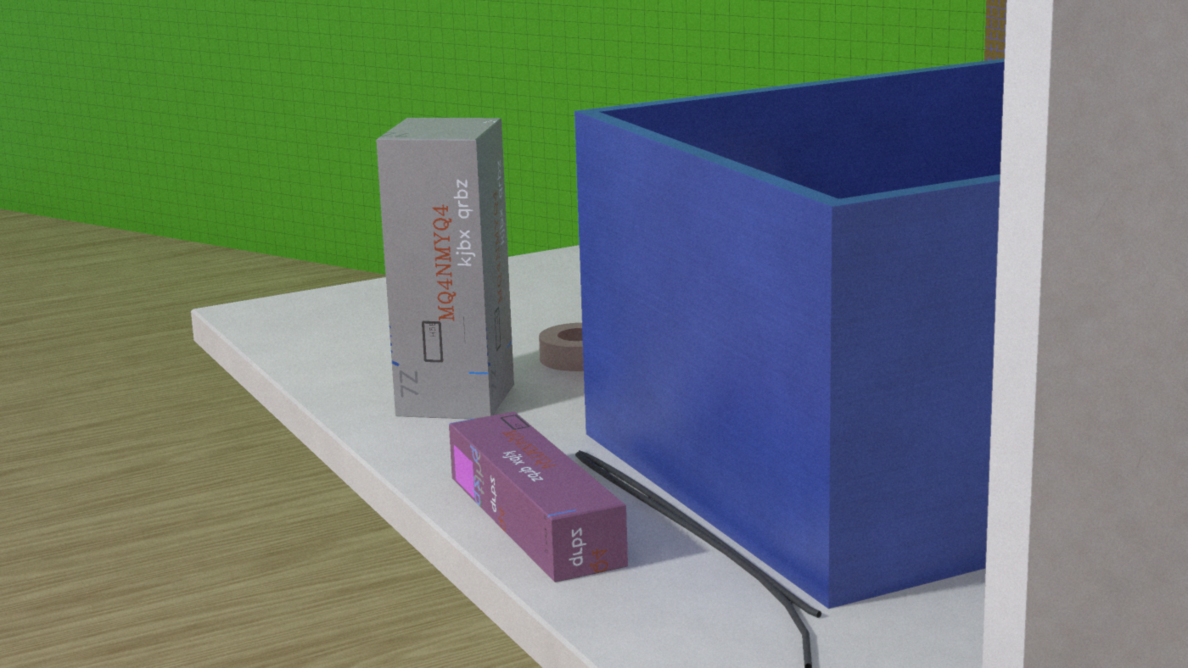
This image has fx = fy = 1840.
Question: Let me know the depth of the box at pixel x=539, y=496. In cm, please. Say it as you would aloud.
Answer: One hundred four centimetres

Question: Depth ordering question: the surface at x=94, y=78 in front of the surface at x=977, y=537 relative to the camera?
Answer: No

Question: At what distance from the camera does the surface at x=640, y=174 appear (cm)? Say it as you would aloud.
Answer: One hundred ten centimetres

Question: What depth would a depth sensor at the camera report for the surface at x=735, y=6 (cm)? Say it as you would aloud.
Answer: Three hundred seventy-two centimetres

Question: So how far is the surface at x=977, y=537 from the box at pixel x=539, y=496 (cm)? Say it as you would aloud.
Answer: Twenty-four centimetres

Question: Now find how far the surface at x=735, y=6 is from the surface at x=666, y=504. In cm, please. Say it as you would aloud.
Answer: Two hundred seventy-three centimetres

Question: Checking: how far is the surface at x=1021, y=338 from my camera right now (cm)? Say it as you would aloud.
Answer: Fifty-six centimetres

Question: Which is nearer in depth, the surface at x=369, y=536 or the surface at x=666, y=504?
Answer: The surface at x=666, y=504

